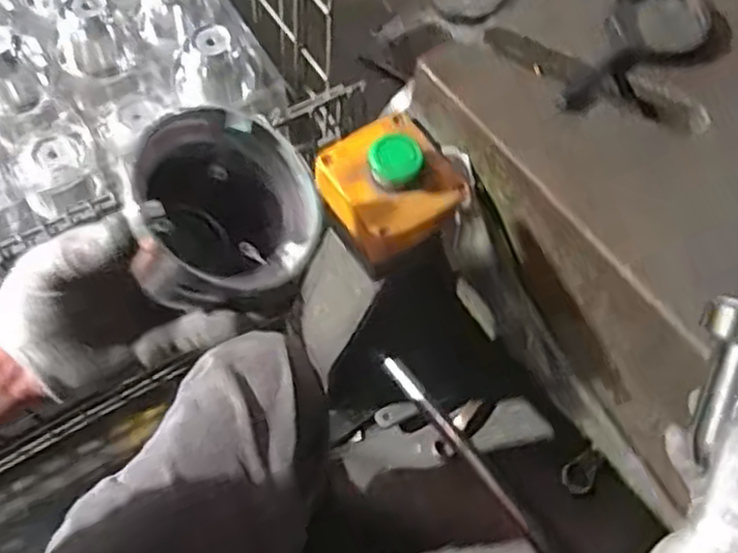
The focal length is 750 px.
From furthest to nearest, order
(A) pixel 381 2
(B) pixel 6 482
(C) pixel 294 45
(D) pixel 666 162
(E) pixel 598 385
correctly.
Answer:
(A) pixel 381 2 → (B) pixel 6 482 → (C) pixel 294 45 → (E) pixel 598 385 → (D) pixel 666 162

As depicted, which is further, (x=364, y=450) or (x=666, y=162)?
(x=364, y=450)

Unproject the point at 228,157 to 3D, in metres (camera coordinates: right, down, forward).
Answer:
(-0.073, -0.062, 0.387)

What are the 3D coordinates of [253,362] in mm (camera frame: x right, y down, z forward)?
(-105, 79, 680)

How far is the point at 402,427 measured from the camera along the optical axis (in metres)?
1.121

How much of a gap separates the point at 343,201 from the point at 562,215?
13.5 centimetres

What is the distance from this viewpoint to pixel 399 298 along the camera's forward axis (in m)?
1.142

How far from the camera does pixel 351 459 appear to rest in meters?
1.128

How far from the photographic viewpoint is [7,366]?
1.298 ft

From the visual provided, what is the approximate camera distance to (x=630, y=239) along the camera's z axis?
46.2cm

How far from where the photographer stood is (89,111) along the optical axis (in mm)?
840

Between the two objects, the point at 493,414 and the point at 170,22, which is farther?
the point at 493,414

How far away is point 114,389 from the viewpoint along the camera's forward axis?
1003 mm

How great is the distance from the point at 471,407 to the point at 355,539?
0.259 meters

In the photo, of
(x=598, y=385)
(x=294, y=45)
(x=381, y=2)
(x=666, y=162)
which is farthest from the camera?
(x=381, y=2)

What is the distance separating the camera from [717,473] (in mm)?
299

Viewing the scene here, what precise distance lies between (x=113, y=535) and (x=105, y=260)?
0.274m

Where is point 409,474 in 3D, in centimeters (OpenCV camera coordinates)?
(6.2, 30.0, 113.8)

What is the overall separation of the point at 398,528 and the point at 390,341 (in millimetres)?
275

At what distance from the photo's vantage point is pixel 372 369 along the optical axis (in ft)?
3.775

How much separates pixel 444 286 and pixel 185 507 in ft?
2.132

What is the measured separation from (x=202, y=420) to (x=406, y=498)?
573mm
